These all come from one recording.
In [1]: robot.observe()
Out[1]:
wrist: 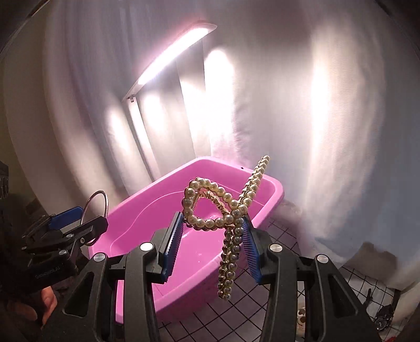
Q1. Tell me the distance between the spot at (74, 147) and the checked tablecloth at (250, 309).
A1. 0.585 m

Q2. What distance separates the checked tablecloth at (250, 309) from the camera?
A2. 0.251 m

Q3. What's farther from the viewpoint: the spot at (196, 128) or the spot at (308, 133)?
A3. the spot at (196, 128)

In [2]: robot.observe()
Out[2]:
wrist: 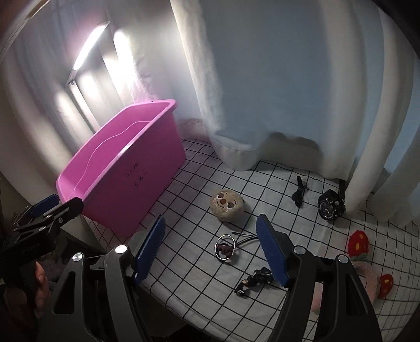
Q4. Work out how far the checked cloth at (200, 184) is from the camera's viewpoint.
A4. 0.424 m

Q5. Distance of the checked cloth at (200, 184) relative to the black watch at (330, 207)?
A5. 0.321 m

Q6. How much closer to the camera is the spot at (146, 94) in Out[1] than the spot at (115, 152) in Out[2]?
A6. 0.082 m

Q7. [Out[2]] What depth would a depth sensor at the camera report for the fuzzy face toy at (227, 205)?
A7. 0.324 m

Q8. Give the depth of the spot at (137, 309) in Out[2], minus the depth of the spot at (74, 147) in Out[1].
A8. -0.275 m

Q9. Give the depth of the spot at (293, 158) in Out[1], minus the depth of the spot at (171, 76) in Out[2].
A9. -0.077 m

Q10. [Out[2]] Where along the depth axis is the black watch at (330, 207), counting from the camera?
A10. 0.262 m

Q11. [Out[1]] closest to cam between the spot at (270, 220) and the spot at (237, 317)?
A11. the spot at (237, 317)

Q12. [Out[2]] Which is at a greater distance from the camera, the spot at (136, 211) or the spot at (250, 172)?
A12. the spot at (250, 172)

